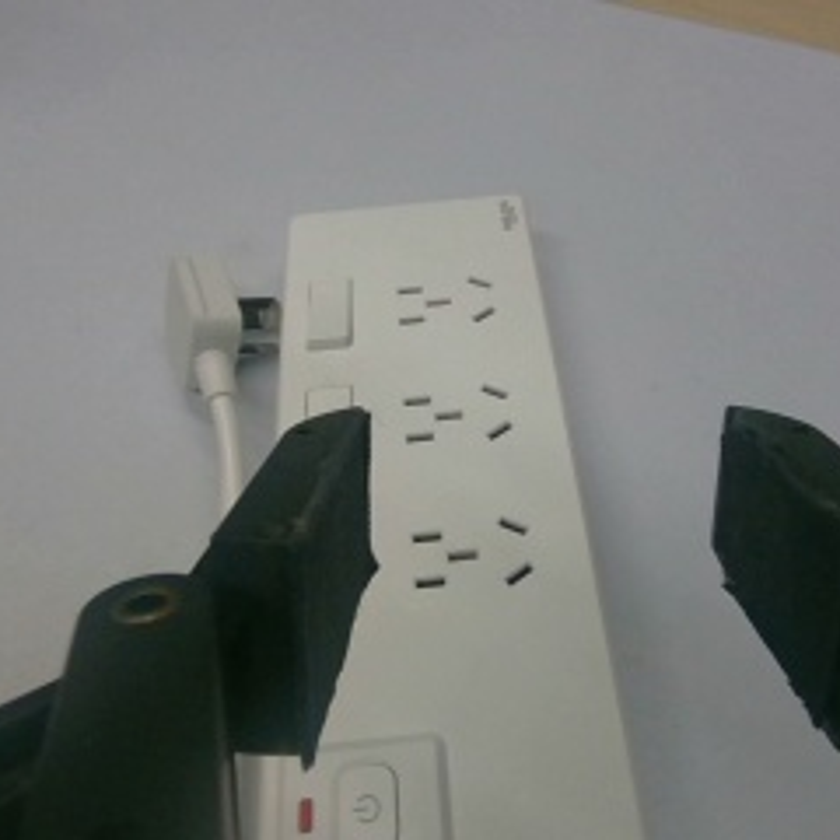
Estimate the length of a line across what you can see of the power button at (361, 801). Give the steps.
Actual size ≈ 1.3 cm
Opposite edges: (337, 801), (397, 801)
Size in pixels = 397 - 337 = 60 px
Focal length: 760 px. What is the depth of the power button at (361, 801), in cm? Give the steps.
Depth = focal length × actual size / size in pixels = 760 × 1.3 / 60 = 16.5 cm
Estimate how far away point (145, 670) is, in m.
0.06
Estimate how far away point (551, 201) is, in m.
0.31
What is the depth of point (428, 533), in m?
0.21
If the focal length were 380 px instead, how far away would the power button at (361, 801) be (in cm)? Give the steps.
Depth = focal length × actual size / size in pixels = 380 × 1.3 / 60 = 8.2 cm
